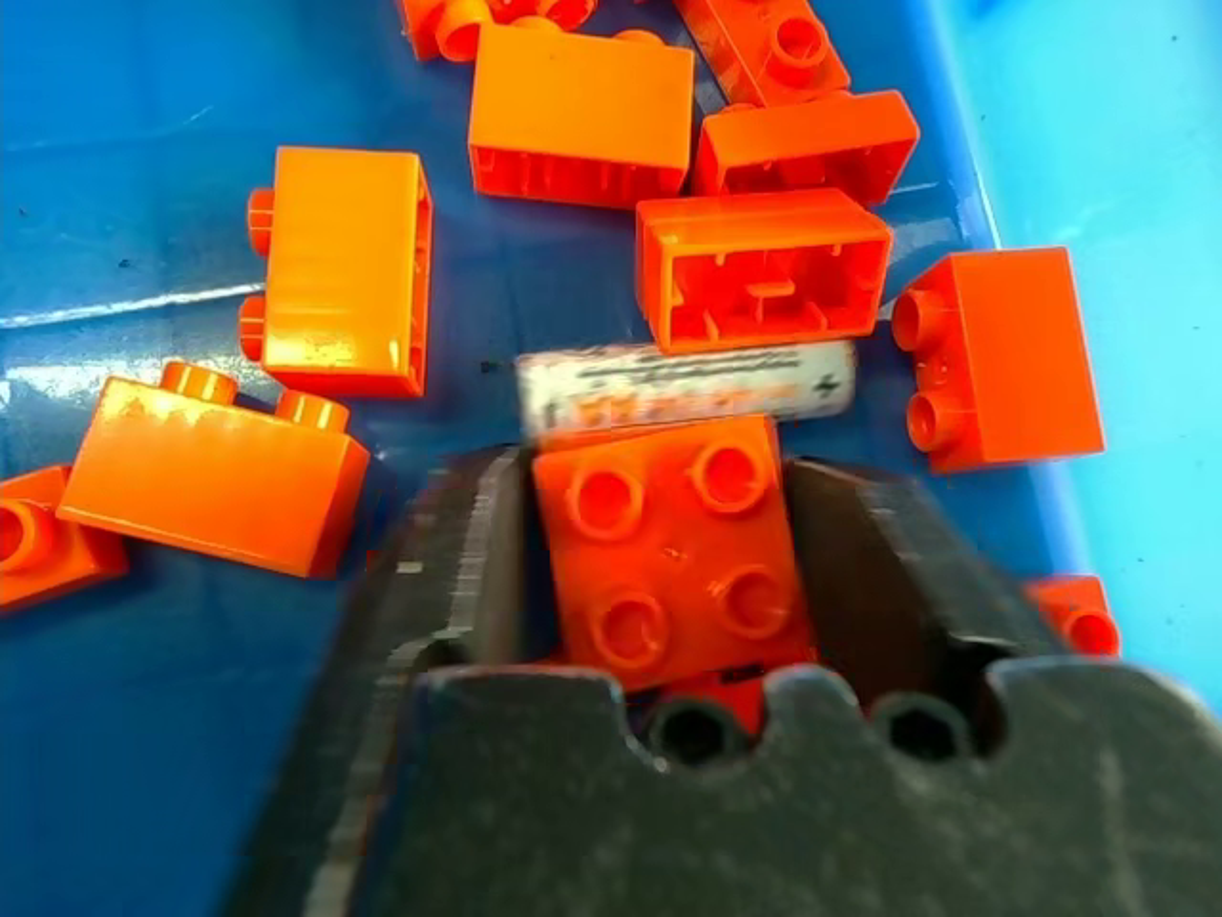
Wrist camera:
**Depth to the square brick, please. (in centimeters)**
roughly 9.7 centimeters

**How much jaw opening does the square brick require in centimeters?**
roughly 3.2 centimeters

